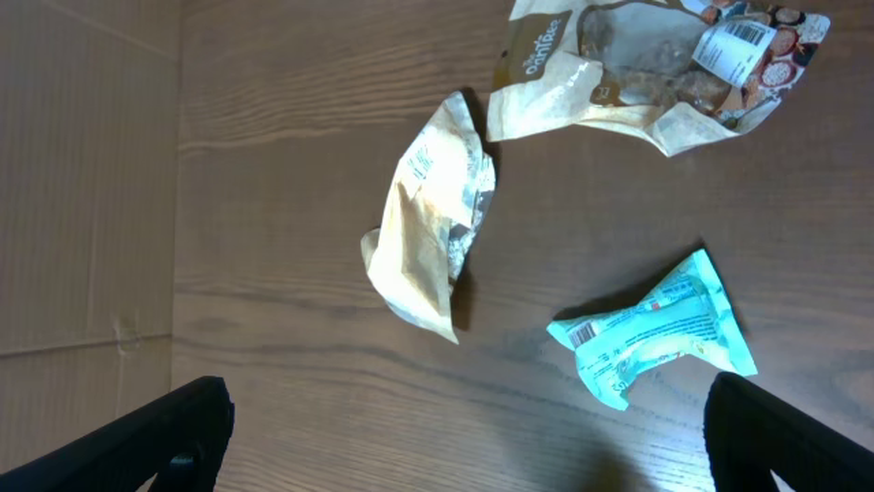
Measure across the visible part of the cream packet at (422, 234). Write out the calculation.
True size ≈ 20.5 cm
Opposite edges: (402, 317), (457, 92)
Size in pixels = √((457 - 402)² + (317 - 92)²) = 232 px
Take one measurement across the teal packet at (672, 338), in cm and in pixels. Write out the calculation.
True size ≈ 11.2 cm
Opposite edges: (584, 382), (731, 310)
Size in pixels = √((731 - 584)² + (382 - 310)²) = 164 px
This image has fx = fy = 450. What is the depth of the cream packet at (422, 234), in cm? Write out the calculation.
Distance from the camera = focal length × true size / size in pixels = 450 × 20.5 / 232 = 39.8 cm
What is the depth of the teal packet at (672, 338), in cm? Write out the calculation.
Distance from the camera = focal length × true size / size in pixels = 450 × 11.2 / 164 = 30.7 cm
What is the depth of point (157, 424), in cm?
7.2
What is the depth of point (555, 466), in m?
0.372
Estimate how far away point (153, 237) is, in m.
0.594
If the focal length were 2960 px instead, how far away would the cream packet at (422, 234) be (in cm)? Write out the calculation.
Distance from the camera = focal length × true size / size in pixels = 2960 × 20.5 / 232 = 261.6 cm
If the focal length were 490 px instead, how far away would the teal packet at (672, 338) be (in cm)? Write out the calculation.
Distance from the camera = focal length × true size / size in pixels = 490 × 11.2 / 164 = 33.5 cm
